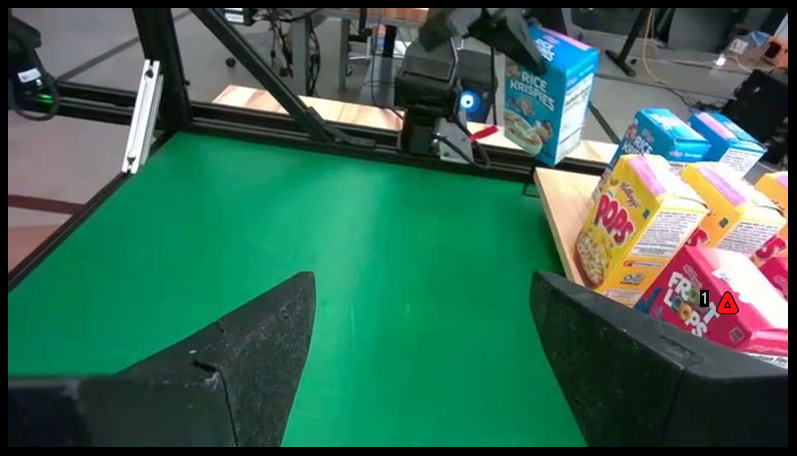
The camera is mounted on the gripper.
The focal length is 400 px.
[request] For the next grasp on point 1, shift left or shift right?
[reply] right
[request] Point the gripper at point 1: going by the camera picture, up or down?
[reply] down
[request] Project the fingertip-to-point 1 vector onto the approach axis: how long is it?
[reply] about 9.8 centimetres
